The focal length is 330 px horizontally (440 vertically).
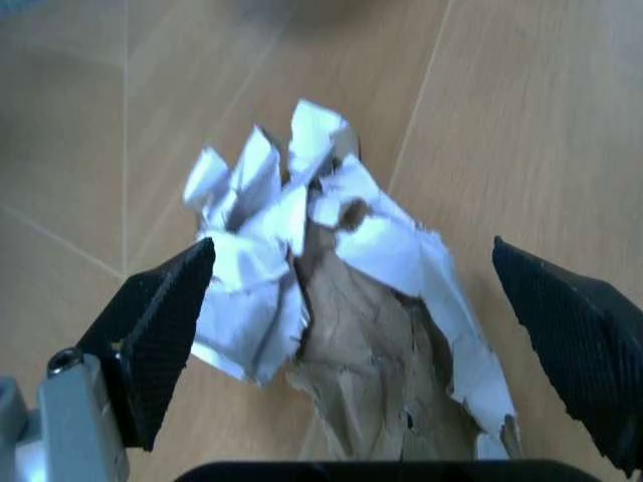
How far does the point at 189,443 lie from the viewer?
0.165 m

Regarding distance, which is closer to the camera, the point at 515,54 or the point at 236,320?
the point at 236,320

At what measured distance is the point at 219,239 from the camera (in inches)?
5.77

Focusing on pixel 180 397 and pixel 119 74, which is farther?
pixel 119 74

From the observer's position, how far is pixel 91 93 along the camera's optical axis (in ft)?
1.020

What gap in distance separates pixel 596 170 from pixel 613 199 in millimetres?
17

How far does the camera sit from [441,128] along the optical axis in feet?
0.715

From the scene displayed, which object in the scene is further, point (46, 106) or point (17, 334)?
point (46, 106)

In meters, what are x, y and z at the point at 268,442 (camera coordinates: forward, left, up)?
(0.158, 0.024, -0.072)

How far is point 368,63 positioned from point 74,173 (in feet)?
0.820

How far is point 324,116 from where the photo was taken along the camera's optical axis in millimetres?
205

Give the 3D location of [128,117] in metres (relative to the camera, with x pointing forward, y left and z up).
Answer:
(0.284, 0.168, 0.084)

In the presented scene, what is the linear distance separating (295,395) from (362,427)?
43 millimetres

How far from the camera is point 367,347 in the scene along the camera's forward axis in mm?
146

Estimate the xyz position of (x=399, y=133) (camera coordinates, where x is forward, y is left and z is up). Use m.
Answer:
(0.222, -0.055, 0.057)

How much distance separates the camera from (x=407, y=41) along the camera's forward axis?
26.1 centimetres

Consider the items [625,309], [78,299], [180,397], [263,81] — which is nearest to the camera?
[625,309]

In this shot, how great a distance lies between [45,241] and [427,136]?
0.284 meters

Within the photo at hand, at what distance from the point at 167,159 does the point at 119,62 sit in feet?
0.471

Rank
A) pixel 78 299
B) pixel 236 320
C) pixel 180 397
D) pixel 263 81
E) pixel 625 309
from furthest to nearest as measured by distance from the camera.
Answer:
pixel 263 81
pixel 78 299
pixel 180 397
pixel 236 320
pixel 625 309

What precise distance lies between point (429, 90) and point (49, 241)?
294 millimetres

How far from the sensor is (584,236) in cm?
17.2

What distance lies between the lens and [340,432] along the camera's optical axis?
13.4 centimetres
